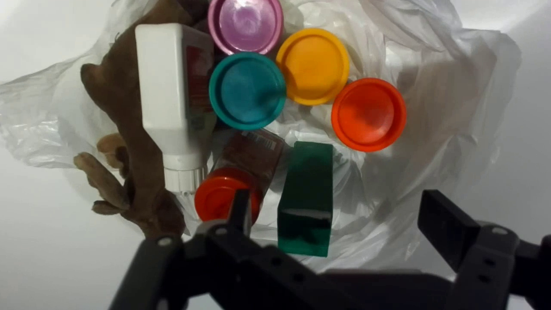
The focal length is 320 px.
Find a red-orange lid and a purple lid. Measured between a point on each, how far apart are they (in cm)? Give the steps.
Red-orange lid: at (368, 114), depth ~ 22.3 cm
Purple lid: at (246, 20), depth ~ 21.1 cm
Gap in the image plane ~ 10.5 cm
Depth gap = 22.3 - 21.1 = 1.2 cm
Straight-line distance = sqrt(gap in the image plane**2 + depth gap**2) = sqrt(10.5**2 + 1.2**2) = 10.6 cm
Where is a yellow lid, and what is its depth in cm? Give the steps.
Position in the image: (312, 61)
Edge pixels: (302, 30), (327, 102)
Size in the image = sqrt((327 - 302)**2 + (102 - 30)**2) = 76 px
True size ~ 5.0 cm
Distance from the camera = focal length * true size / size in the image = 320 * 5.0 / 76 = 21.1 cm
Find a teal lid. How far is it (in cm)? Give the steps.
Position in the image: (247, 89)
Edge pixels: (247, 52), (247, 130)
Size in the image = 130 - 52 = 78 px
True size ~ 4.9 cm
Distance from the camera = focal length * true size / size in the image = 320 * 4.9 / 78 = 20.1 cm
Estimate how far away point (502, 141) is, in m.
0.27
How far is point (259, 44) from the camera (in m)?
0.21
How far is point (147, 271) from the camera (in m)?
0.09
